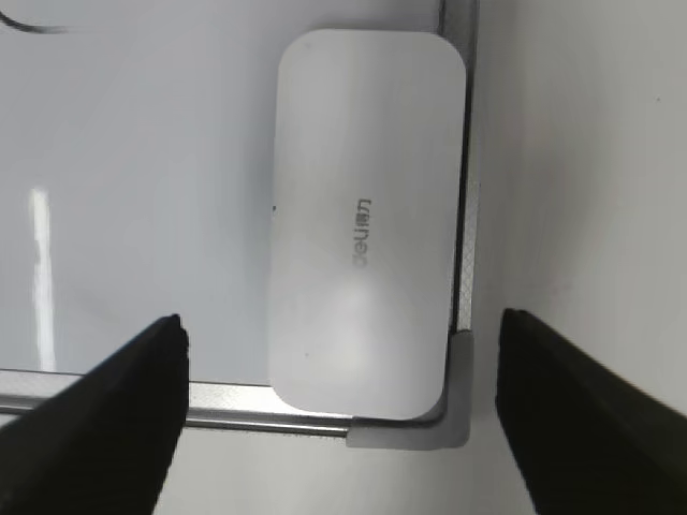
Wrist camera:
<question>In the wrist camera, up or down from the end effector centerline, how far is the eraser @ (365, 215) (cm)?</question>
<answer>up 0.9 centimeters</answer>
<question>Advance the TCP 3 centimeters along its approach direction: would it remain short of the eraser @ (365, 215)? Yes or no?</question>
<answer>yes</answer>
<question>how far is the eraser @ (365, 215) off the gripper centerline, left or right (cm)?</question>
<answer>right 0.9 centimeters</answer>
